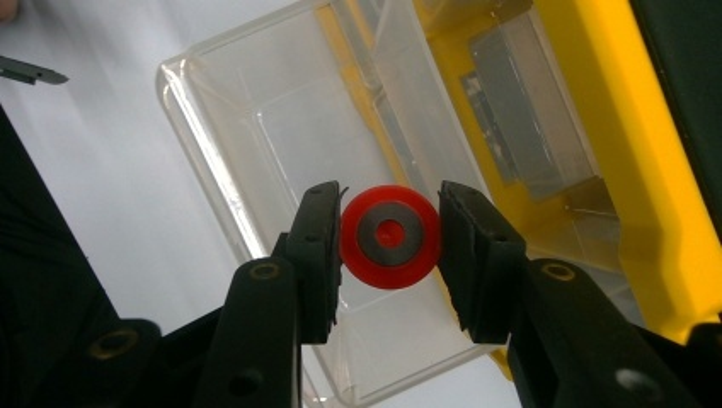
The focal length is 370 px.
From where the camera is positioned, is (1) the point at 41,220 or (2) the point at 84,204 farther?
(1) the point at 41,220

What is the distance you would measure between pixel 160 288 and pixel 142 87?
0.207 meters

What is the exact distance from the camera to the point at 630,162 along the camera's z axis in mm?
101

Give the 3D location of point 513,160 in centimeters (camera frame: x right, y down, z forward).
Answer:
(8.3, -2.3, 20.1)

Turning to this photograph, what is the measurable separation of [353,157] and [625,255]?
0.307 meters

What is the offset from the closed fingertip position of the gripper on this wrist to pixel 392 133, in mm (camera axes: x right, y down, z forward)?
(23, -77, 259)

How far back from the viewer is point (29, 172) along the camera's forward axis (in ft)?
1.352

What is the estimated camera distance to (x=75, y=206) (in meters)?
0.369

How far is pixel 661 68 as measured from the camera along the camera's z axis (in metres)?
0.096

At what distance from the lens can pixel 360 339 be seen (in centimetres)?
41.2

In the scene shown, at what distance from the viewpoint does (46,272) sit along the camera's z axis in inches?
16.89

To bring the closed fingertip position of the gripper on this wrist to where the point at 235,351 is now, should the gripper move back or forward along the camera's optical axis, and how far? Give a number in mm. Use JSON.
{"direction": "back", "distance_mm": 61}

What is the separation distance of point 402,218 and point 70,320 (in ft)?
1.675

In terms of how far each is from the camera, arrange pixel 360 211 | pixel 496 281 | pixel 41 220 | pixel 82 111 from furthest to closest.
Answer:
pixel 41 220 > pixel 82 111 > pixel 360 211 > pixel 496 281

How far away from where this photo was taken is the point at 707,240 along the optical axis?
100 millimetres

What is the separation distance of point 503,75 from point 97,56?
0.384m

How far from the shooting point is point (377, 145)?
40.2 cm

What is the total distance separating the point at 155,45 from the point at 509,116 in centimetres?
35.3

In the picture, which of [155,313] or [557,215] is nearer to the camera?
[557,215]

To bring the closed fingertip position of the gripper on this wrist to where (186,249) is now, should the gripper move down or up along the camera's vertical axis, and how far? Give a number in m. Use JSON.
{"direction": "down", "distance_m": 0.041}

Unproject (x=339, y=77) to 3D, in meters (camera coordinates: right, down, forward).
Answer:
(-0.022, -0.132, 0.386)

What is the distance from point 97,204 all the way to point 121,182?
0.106ft

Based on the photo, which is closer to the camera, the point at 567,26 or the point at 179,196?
the point at 567,26

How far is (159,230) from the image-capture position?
0.381 meters

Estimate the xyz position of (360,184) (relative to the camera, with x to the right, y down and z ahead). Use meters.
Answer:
(0.000, -0.021, 0.402)

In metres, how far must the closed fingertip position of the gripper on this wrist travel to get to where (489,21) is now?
0.145

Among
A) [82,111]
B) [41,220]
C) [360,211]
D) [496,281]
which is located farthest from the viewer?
[41,220]
